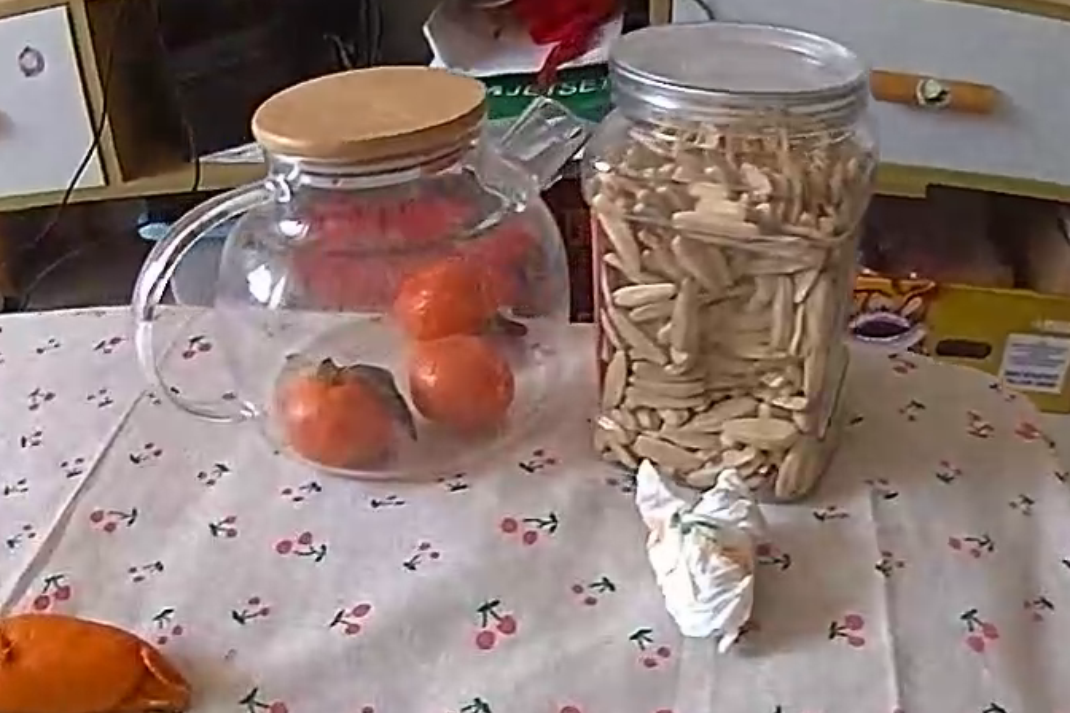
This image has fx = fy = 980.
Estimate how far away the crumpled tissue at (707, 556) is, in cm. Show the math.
Physical size: about 3.4 cm
Opposite edges: (646, 548), (755, 563)
Apparent size = sqrt((755 - 646)^2 + (563 - 548)^2) = 110 px
Depth = focal length * physical size / apparent size = 980 * 3.4 / 110 = 30.3 cm
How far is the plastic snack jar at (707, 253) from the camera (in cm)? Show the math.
Physical size: about 8.3 cm
Opposite edges: (595, 237), (852, 274)
Apparent size = sqrt((852 - 595)^2 + (274 - 237)^2) = 260 px
Depth = focal length * physical size / apparent size = 980 * 8.3 / 260 = 31.3 cm
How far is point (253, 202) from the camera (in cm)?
31.0
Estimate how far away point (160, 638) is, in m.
0.304
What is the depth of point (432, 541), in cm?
33.2
